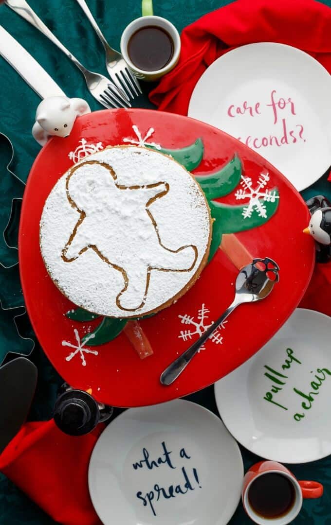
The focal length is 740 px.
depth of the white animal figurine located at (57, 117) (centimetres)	62.6
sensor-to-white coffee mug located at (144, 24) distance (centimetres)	70.7
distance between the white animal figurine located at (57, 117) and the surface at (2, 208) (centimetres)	15.3
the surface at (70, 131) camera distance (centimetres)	64.7
